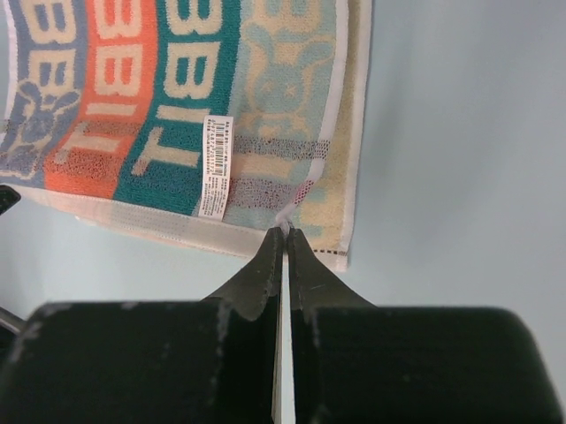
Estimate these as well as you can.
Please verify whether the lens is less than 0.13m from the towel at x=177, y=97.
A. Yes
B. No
B.

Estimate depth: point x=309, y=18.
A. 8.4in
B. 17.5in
A.

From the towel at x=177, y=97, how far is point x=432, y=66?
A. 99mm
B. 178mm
B.

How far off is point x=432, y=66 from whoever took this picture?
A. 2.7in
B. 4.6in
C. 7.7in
C.

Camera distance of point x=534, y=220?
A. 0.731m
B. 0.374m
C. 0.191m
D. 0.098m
C.

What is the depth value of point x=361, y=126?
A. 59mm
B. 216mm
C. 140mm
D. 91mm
B.

